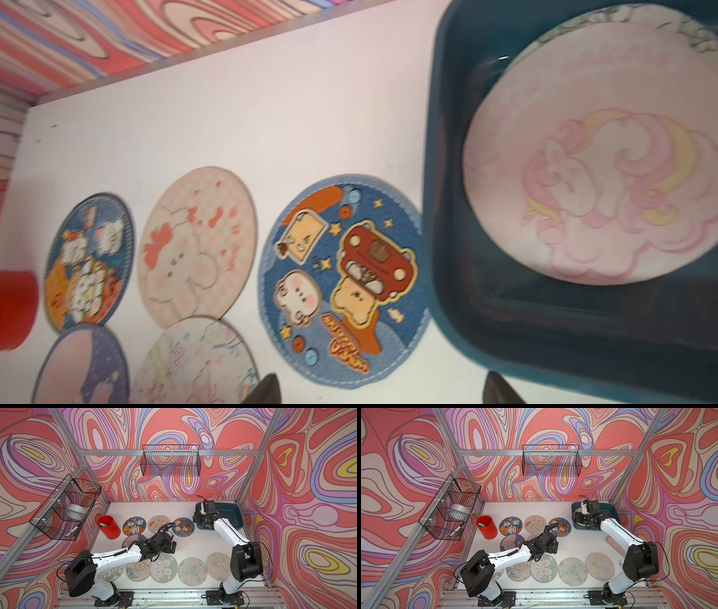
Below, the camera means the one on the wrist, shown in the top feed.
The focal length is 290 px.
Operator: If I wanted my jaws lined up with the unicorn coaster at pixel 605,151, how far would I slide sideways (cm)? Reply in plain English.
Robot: For the fingers to line up with the unicorn coaster at pixel 605,151, the hand should shift 16.1cm to the right.
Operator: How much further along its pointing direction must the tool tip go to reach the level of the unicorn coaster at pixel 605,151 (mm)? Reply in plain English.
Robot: The fingertips would draw even with the unicorn coaster at pixel 605,151 after a forward move of 155mm.
